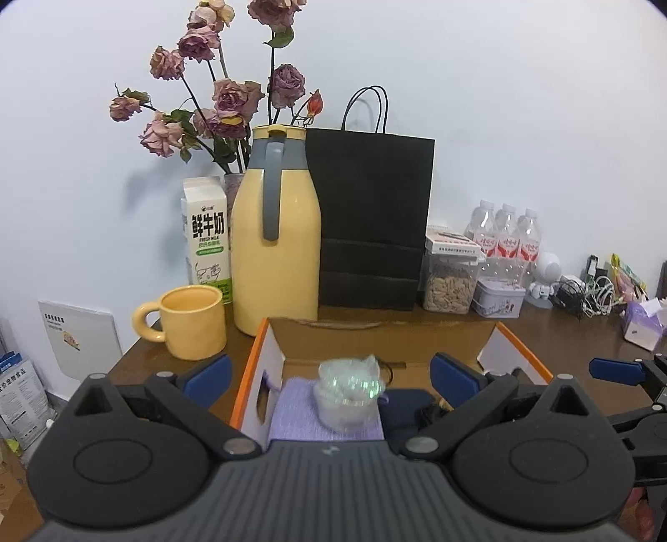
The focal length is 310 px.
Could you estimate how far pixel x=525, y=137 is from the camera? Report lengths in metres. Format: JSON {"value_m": 0.57}
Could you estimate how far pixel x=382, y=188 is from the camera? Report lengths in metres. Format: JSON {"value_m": 0.53}
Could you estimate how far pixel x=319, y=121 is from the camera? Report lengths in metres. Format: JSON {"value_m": 0.59}
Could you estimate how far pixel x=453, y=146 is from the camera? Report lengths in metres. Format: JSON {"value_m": 0.60}
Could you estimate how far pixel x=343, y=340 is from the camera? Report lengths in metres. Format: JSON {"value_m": 0.40}
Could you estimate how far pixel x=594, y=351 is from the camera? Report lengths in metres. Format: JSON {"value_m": 0.44}
